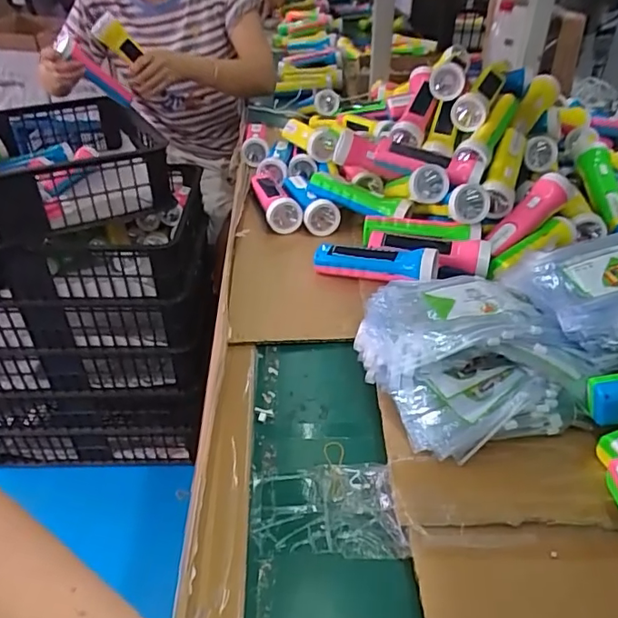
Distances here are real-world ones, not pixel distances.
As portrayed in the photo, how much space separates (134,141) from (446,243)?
2.693ft

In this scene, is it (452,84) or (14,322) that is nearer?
(452,84)

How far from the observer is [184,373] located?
3.857 feet

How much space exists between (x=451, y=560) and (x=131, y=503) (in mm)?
1137

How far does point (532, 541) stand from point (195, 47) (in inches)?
46.10

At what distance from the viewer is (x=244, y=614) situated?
0.40 meters

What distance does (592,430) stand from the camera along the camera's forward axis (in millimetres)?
495

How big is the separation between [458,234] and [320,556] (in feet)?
1.54

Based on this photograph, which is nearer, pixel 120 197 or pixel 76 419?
pixel 120 197

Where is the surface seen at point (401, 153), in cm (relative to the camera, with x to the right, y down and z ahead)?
(13.9, -23.4, 80.1)

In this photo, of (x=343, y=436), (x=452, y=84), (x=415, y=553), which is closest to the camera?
(x=415, y=553)

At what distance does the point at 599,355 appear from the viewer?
0.50 m

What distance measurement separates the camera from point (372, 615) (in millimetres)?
391

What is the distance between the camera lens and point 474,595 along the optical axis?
0.40 m

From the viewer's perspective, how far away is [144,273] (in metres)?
1.03

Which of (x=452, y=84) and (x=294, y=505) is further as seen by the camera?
(x=452, y=84)

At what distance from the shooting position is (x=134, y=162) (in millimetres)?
1029

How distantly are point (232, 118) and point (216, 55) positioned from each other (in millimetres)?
136

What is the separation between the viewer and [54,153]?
1.23m

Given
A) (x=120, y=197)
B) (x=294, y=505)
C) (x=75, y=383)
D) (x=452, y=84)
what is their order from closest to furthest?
(x=294, y=505) < (x=452, y=84) < (x=120, y=197) < (x=75, y=383)

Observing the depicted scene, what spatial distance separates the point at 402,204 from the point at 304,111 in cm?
55.3

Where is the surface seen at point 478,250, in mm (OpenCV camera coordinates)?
(217, -75, 682)

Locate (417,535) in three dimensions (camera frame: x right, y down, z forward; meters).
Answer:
(0.087, 0.181, 0.426)
